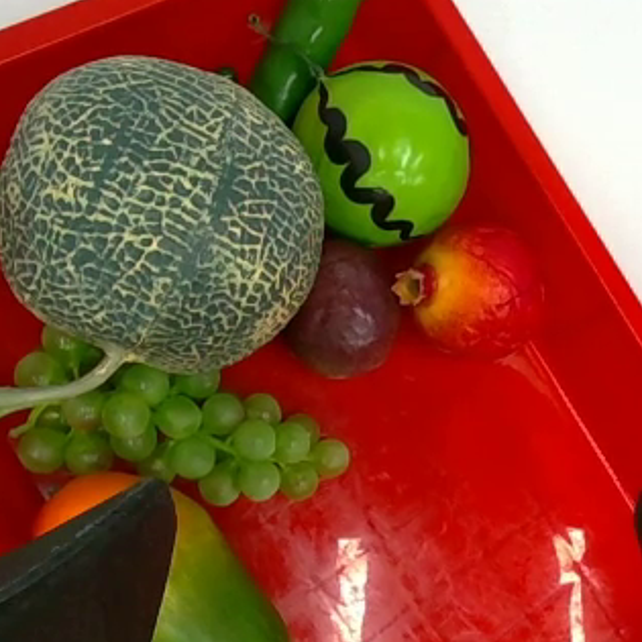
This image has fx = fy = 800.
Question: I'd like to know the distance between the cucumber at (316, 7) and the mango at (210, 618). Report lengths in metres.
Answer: 0.258 metres.

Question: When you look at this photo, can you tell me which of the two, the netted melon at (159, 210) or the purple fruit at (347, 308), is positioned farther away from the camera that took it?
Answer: The purple fruit.

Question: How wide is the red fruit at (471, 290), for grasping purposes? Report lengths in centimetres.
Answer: 6.1 centimetres.

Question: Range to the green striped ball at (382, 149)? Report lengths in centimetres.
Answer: 33.3 centimetres.

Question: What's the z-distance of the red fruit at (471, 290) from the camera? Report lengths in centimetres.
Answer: 35.5 centimetres.

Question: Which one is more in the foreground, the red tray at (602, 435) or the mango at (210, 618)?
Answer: The mango.

